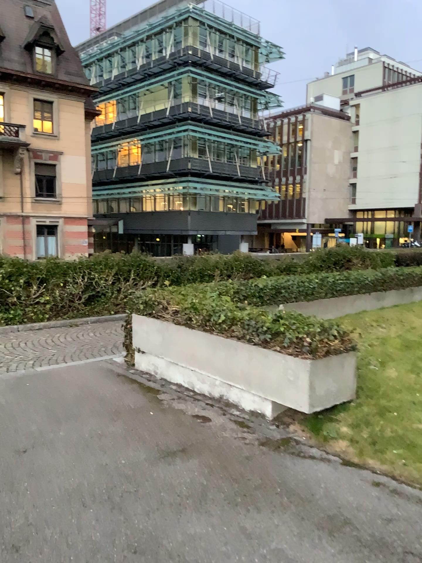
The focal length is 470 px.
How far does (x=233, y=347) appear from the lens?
427cm

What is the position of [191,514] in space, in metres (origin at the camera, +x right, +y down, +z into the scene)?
(-0.10, 1.32, 2.57)

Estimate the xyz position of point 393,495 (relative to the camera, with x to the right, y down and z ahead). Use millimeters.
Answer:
(1065, 1274, 2711)

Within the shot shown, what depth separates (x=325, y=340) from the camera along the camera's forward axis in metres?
3.81

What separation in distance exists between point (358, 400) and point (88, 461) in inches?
89.0

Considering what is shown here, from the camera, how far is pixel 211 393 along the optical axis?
461cm

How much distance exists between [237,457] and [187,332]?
1765 mm

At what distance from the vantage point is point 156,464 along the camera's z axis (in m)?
3.16

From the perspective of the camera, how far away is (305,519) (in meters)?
2.49

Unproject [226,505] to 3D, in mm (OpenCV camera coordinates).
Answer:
(92, 1307, 2648)

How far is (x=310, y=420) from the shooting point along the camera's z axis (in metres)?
3.78

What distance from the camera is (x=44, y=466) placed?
314 cm

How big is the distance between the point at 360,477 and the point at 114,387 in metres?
2.74

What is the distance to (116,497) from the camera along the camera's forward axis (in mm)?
2752

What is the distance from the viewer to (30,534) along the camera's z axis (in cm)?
242
